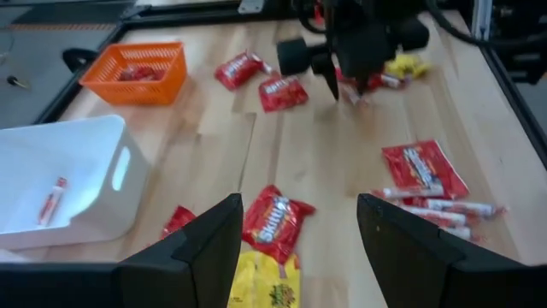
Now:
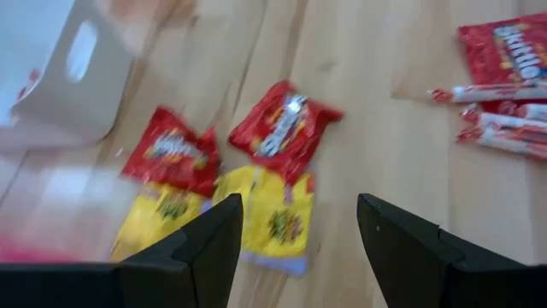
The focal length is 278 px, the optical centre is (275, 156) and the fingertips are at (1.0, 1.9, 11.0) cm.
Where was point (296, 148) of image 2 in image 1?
[284, 235]
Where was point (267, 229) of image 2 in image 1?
[268, 300]
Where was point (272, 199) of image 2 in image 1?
[270, 276]
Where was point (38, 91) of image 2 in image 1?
[95, 204]
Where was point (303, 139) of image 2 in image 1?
[289, 228]
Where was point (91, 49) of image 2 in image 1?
[126, 165]
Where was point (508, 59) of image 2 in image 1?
[414, 169]
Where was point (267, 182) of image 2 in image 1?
[266, 263]
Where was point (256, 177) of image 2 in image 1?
[257, 260]
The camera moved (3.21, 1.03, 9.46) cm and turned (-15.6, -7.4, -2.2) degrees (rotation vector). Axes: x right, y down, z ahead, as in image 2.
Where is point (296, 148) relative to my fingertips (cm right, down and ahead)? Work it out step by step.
Match in image 1: (284, 235)
Lens distortion: small
Corrected for the turn = (284, 235) rotated by (15.6, 7.4, 2.2) degrees = (318, 159)
Parallax in x = 318 − 296 = 22 px
Pixels from centre = 318 − 275 = 43 px
Depth = (focal length × move right − pixels from centre × move ahead) ÷ parallax = (278 × 3.21 − 43 × 9.46) ÷ 22 = (892.38 − 406.78) ÷ 22 = 485.6 ÷ 22 = 22.1 cm
Right of the camera = (x − centre x) × depth ÷ focal length = (296 − 275) × 22.1 ÷ 278 = 1.7 cm
Down from the camera = (y − centre y) × depth ÷ focal length = (148 − 156) × 22.1 ÷ 278 = -0.6 cm
From the fingertips = (right, down, depth) − fingertips = (1.7, -0.6, 22.1) − (1.0, 1.9, 11.0) = (0.7, -2.5, 11.1) cm
Between the fingers? no
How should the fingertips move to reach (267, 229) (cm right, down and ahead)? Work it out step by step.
Match in image 1: (268, 300)
Lens distortion: small
Corrected for the turn = (268, 300) rotated by (15.6, 7.4, 2.2) degrees = (300, 215)
Parallax in x = 300 − 267 = 33 px
Pixels from centre = 300 − 275 = 25 px
Depth = (focal length × move right − pixels from centre × move ahead) ÷ parallax = (278 × 3.21 − 25 × 9.46) ÷ 33 = (892.38 − 236.5) ÷ 33 = 655.88 ÷ 33 = 19.9 cm
Right of the camera = (x − centre x) × depth ÷ focal length = (267 − 275) × 19.9 ÷ 278 = -0.6 cm
Down from the camera = (y − centre y) × depth ÷ focal length = (229 − 156) × 19.9 ÷ 278 = 5.2 cm
From the fingertips = (right, down, depth) − fingertips = (-0.6, 5.2, 19.9) − (1.0, 1.9, 11.0) = (-1.6, 3.3, 8.9) cm
Between the fingers? no
